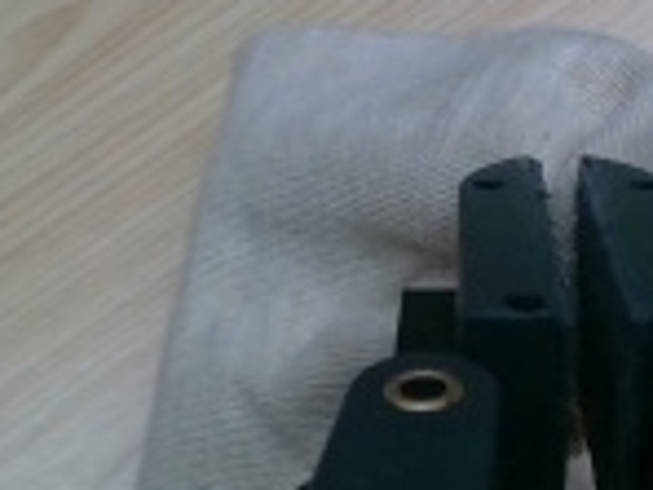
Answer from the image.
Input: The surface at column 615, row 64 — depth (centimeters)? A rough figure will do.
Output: 13 cm
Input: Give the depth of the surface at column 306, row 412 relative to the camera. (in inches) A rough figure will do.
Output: 5 in
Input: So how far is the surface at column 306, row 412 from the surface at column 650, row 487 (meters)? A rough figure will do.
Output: 0.07 m
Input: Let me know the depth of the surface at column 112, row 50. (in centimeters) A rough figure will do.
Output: 21 cm
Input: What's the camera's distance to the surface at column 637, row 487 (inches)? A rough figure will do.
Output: 3 in
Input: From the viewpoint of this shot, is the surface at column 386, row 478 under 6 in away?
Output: yes
